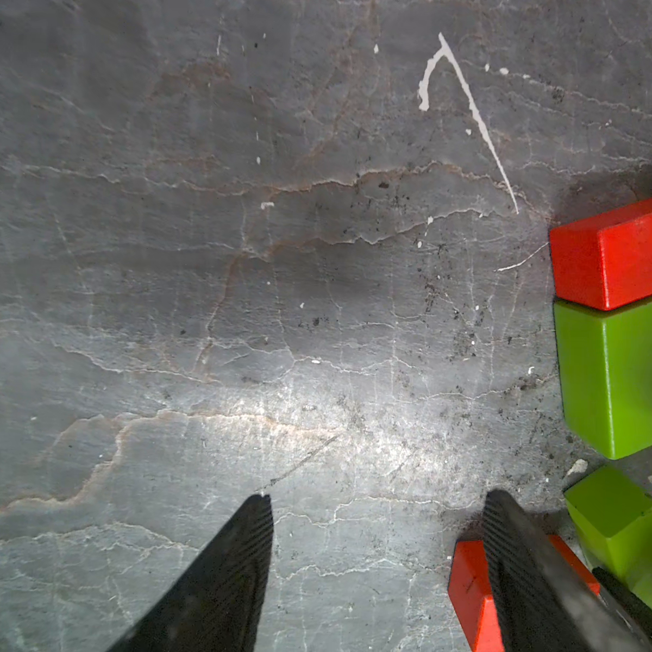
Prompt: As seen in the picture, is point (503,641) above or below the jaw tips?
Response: In the picture, point (503,641) is below the jaw tips.

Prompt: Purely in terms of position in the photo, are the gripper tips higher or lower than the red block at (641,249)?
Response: In the photo, the gripper tips appear lower than the red block at (641,249).

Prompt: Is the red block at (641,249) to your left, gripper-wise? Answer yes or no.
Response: No.

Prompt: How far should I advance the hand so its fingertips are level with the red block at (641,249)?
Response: 68 millimeters or so.

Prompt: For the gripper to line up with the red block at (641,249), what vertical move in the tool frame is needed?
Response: That's 47 millimeters up, gripper frame.

